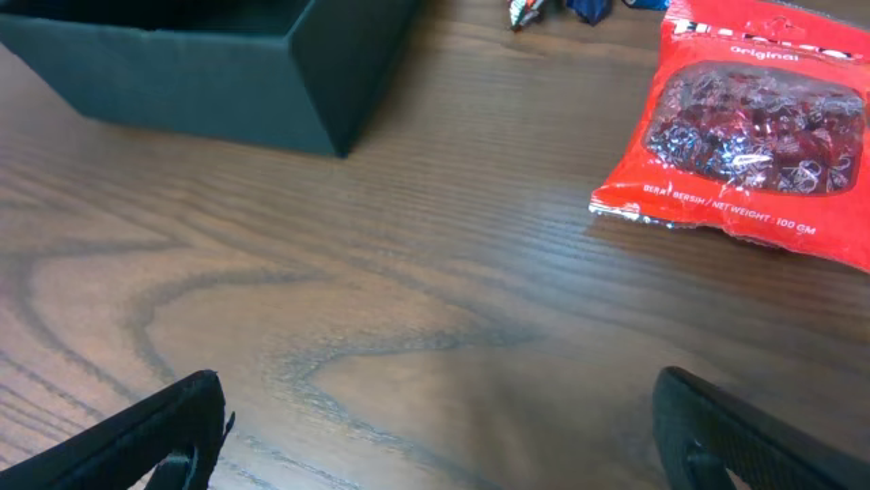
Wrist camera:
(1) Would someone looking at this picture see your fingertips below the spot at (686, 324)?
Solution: yes
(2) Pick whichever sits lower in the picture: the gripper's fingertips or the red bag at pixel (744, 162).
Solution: the gripper's fingertips
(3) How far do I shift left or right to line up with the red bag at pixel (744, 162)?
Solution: right by 12.9 cm
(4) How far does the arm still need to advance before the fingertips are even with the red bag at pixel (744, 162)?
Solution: 10.7 cm
